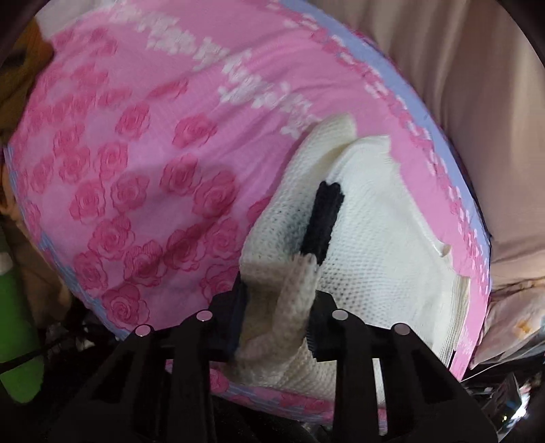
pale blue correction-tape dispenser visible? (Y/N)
N
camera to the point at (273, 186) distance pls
0.18m
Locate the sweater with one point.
(375, 245)
